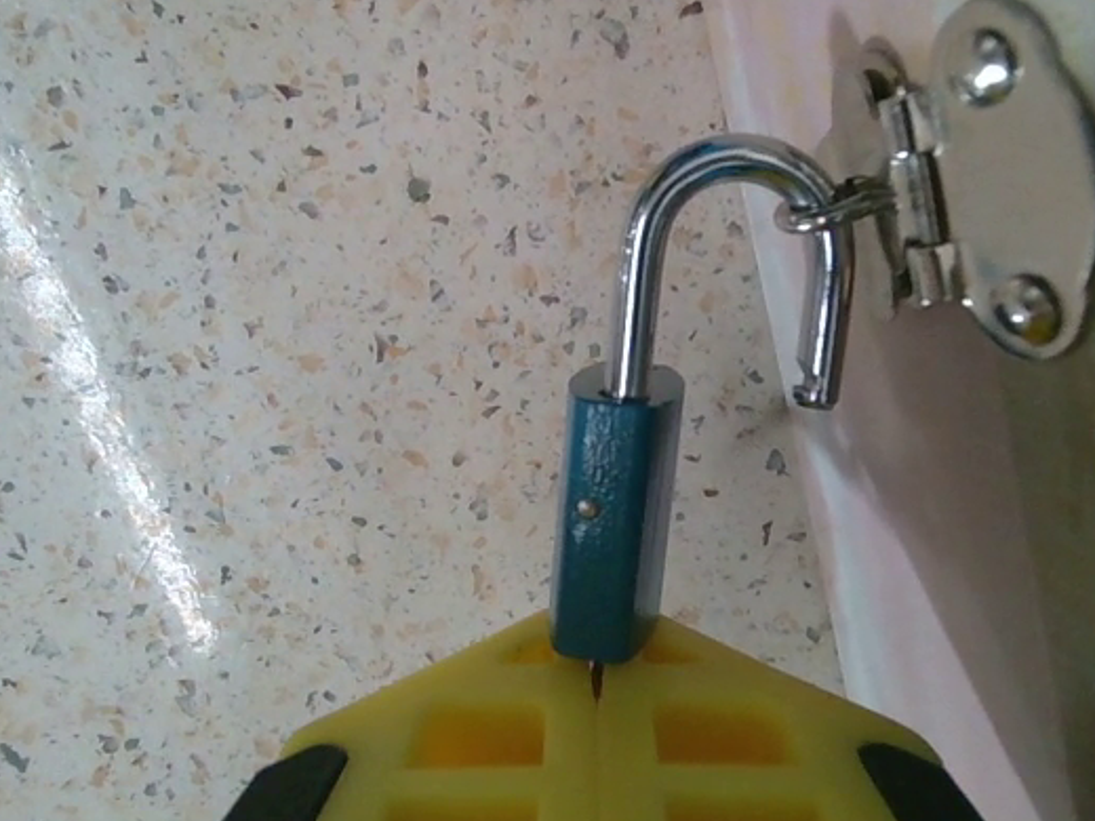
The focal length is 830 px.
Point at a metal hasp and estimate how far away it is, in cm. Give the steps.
Location: (978, 171)
Endpoints: (931, 64), (1032, 358)
Size in the image = sqrt((1032 - 931)^2 + (358 - 64)^2) = 311 px
Real size: about 2.1 cm
Depth = focal length * real size / size in the image = 830 * 2.1 / 311 = 5.6 cm
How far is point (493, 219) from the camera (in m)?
0.124
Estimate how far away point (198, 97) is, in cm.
11.7
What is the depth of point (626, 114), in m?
0.123
